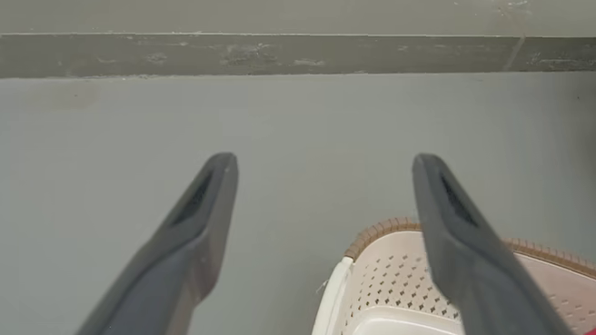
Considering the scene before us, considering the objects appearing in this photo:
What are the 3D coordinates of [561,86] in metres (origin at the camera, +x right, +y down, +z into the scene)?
(0.437, -0.134, 0.713)

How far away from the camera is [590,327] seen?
1.264 ft

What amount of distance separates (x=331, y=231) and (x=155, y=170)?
0.229 m

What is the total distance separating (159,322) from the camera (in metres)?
0.073

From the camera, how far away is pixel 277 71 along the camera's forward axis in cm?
66.7

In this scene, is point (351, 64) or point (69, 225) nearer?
point (69, 225)

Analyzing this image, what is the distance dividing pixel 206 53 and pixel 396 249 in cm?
40.6

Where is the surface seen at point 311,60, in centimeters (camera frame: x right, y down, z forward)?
(2.1, -16.2, 66.1)

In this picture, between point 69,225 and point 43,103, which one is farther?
point 43,103

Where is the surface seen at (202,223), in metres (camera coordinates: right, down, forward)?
(-0.019, 0.011, 0.089)

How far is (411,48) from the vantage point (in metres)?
0.662

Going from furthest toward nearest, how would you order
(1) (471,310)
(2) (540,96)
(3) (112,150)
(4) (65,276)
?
(2) (540,96)
(3) (112,150)
(4) (65,276)
(1) (471,310)

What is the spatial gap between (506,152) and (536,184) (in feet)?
0.197

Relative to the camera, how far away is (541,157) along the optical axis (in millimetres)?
614

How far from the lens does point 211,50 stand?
62.9 centimetres

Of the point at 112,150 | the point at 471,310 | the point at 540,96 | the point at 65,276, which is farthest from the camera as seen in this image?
the point at 540,96

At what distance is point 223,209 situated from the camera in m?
0.098

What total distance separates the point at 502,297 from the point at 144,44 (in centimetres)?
62.3

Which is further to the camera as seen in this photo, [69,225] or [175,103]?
[175,103]

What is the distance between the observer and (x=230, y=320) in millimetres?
456

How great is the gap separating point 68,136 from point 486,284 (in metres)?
0.605

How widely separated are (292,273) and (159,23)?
1.278 feet

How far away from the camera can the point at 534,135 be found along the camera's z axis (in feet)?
2.100
